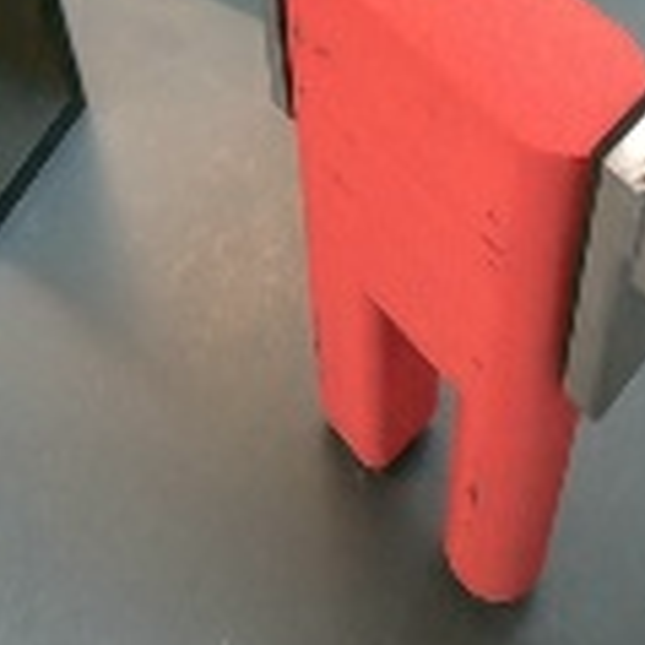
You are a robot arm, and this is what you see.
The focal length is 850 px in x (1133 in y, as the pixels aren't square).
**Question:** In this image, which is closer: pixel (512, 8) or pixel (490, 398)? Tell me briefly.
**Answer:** Pixel (512, 8), by the look of it.

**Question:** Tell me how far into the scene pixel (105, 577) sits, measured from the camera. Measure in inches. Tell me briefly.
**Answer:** That's 7.9 inches.

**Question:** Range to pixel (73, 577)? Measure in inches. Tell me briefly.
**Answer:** 7.9 inches from the camera.

